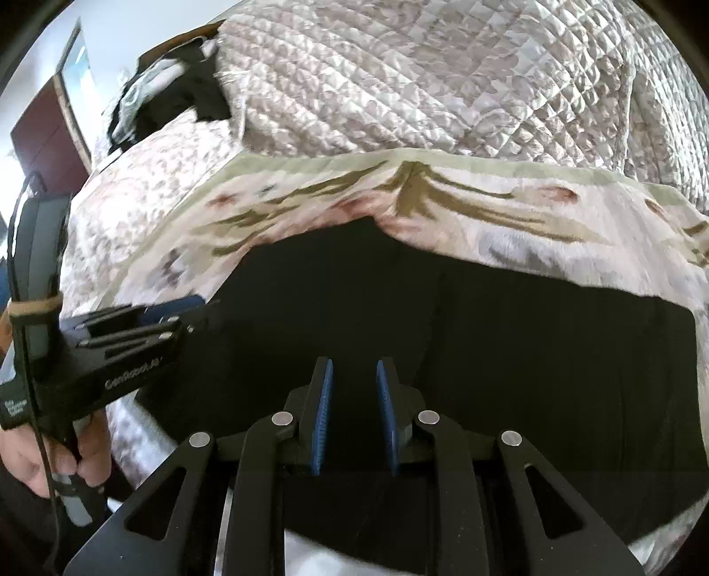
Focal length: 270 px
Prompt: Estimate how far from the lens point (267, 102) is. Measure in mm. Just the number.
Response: 440

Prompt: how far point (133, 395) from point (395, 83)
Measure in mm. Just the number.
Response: 571

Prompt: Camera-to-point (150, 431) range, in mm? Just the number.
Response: 163

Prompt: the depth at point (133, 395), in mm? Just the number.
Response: 181

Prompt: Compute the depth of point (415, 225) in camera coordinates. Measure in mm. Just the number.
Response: 259

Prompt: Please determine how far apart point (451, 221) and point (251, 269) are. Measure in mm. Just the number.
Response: 202

